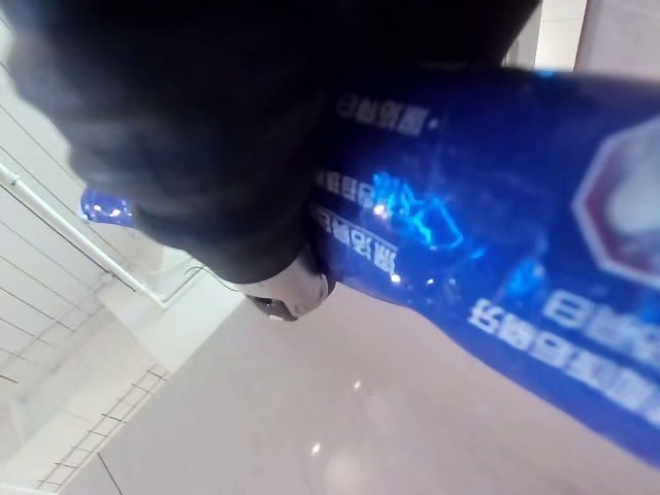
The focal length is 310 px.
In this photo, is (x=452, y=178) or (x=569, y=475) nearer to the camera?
(x=452, y=178)

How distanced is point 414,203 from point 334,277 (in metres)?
0.037

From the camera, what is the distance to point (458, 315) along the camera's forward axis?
0.215ft

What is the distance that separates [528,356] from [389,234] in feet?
0.118

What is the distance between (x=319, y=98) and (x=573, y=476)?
1.080ft

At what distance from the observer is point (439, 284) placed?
0.218ft

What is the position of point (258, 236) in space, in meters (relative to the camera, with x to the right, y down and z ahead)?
(-0.015, -0.005, 0.074)

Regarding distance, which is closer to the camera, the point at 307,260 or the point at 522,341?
the point at 522,341

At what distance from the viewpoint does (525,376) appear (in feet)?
0.199

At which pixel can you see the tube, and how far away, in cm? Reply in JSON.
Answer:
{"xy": [494, 267], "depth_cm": 5.9}

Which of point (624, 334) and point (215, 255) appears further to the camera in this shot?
point (215, 255)

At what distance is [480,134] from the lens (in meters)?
0.058

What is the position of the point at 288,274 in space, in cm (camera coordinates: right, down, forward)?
(-1.0, 0.5, 8.9)

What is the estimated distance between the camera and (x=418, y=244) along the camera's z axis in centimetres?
6.7

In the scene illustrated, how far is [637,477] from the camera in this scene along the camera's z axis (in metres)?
0.219

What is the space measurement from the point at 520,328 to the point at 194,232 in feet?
0.228

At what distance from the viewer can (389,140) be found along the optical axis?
0.067m

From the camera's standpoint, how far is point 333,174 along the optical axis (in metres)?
0.075
